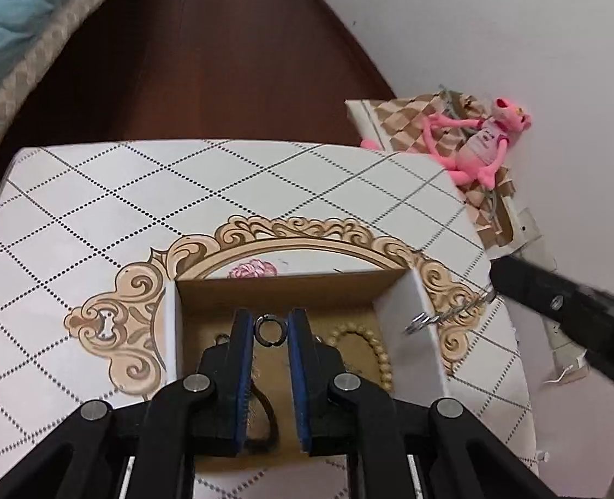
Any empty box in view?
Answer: no
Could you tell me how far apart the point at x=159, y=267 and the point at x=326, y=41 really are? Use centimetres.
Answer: approximately 166.2 centimetres
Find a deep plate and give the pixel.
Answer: no deep plate in this image
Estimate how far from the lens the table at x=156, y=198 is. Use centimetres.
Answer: approximately 29.7 centimetres
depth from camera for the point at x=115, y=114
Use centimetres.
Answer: approximately 89.9 centimetres
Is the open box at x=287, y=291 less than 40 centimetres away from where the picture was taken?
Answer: yes
